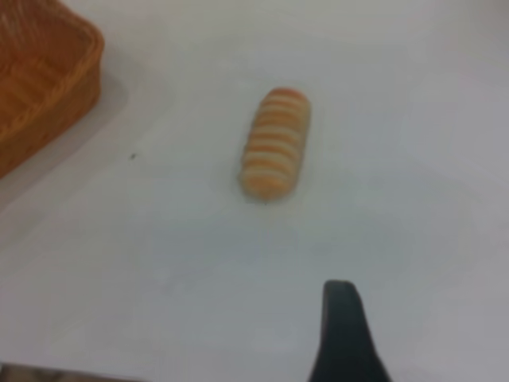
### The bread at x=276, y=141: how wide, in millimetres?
~62 mm

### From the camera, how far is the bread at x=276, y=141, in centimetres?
~51.3 cm

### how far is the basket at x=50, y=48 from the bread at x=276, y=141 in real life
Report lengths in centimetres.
~31.3 cm

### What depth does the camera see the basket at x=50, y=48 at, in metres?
~0.602 m

